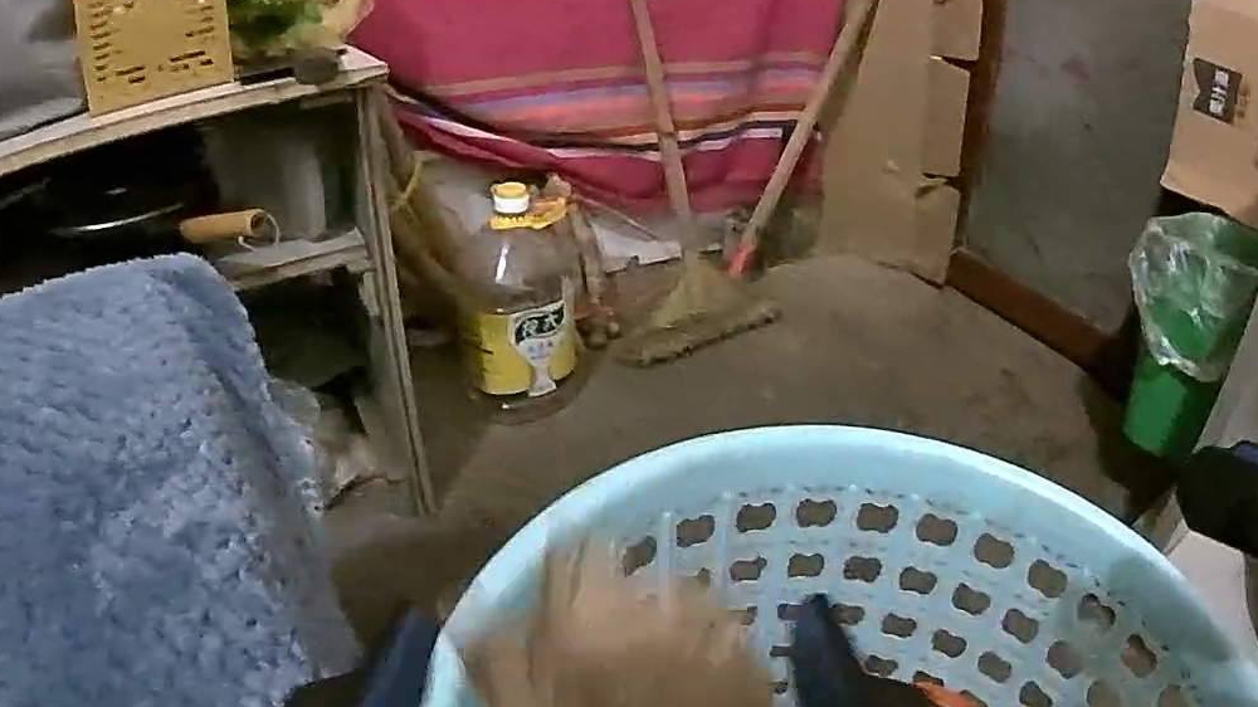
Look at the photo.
### A speaker who always confuses left and right asks for 'the left one' of the oil bottle at (518, 334) and the broom at (707, 305) in this picture. Which do they actually want, the broom at (707, 305) or the oil bottle at (518, 334)?
the broom

### If a visual-servo error is the broom at (707, 305)'s pixel position minus the oil bottle at (518, 334)'s, does the x part of that error point left or right?
right

